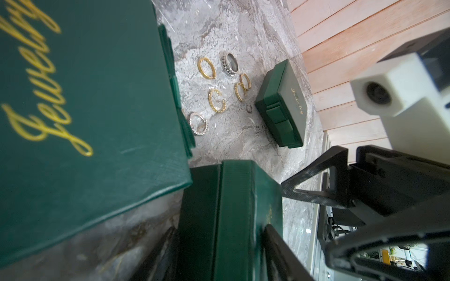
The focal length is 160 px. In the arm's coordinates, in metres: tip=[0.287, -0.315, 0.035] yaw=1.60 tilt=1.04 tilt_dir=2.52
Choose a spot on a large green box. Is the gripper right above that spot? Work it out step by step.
Large green box: pixel (97, 138)
Going straight down, the gripper lands at: (220, 232)
Gap right in the picture ≈ -0.069 m
Gap up in the picture ≈ 0.037 m
Picture right, in the arm's axes = (cos(yaw), sin(yaw)) = (cos(1.60), sin(1.60)) = (-0.029, 1.000)
Picture up, in the arm's axes = (-sin(yaw), cos(yaw)) = (-1.000, -0.029)
Move = gap right × picture right + gap up × picture up = -0.069 × (-0.029, 1.000) + 0.037 × (-1.000, -0.029) = (-0.035, -0.070) m
Goal = tip + move = (0.287, -0.315) + (-0.035, -0.070) = (0.252, -0.385) m
Distance to move = √((-0.035)² + (-0.070)²) = 0.078 m
Lined up (within 0.02 m)? 0.078 ≥ 0.02, so no
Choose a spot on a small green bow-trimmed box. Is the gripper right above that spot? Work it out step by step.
Small green bow-trimmed box: pixel (280, 102)
Going straight down, the gripper lands at: (220, 232)
Gap right in the picture ≈ 0.087 m
Gap up in the picture ≈ 0.114 m
Picture right, in the arm's axes = (cos(yaw), sin(yaw)) = (cos(1.60), sin(1.60)) = (-0.029, 1.000)
Picture up, in the arm's axes = (-sin(yaw), cos(yaw)) = (-1.000, -0.029)
Move = gap right × picture right + gap up × picture up = 0.087 × (-0.029, 1.000) + 0.114 × (-1.000, -0.029) = (-0.117, 0.084) m
Goal = tip + move = (0.287, -0.315) + (-0.117, 0.084) = (0.170, -0.231) m
Distance to move = √((-0.117)² + 0.084²) = 0.144 m
Lined up (within 0.02 m)? 0.144 ≥ 0.02, so no
